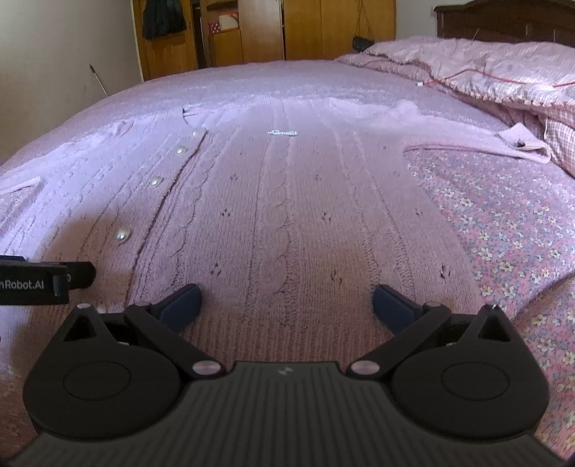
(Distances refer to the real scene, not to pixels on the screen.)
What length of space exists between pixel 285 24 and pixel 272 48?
31.2 centimetres

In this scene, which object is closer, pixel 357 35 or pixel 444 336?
pixel 444 336

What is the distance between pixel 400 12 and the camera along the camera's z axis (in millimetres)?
2112

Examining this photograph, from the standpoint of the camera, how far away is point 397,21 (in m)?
2.24

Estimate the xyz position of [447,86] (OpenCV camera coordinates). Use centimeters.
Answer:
(45.0, -39.5, 59.5)

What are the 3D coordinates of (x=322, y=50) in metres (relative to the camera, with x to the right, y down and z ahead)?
(0.368, -1.900, 2.471)

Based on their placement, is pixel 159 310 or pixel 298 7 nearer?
pixel 159 310

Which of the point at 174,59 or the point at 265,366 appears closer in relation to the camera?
the point at 265,366

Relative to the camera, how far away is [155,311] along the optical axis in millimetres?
85

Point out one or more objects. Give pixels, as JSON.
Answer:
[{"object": "dark headboard", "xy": [503, 18]}, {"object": "rumpled pink quilt", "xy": [503, 72]}, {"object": "pink floral sheet", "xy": [503, 223]}]

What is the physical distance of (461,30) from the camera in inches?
47.85

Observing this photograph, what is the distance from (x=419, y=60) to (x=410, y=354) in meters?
1.00

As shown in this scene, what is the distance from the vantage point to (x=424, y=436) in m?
0.03

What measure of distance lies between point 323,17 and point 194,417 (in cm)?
319.5

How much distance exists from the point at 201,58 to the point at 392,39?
235.7cm

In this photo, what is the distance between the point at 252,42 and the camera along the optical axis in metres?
2.43

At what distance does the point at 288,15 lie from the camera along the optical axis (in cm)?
223.2

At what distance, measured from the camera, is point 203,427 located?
0.123 ft
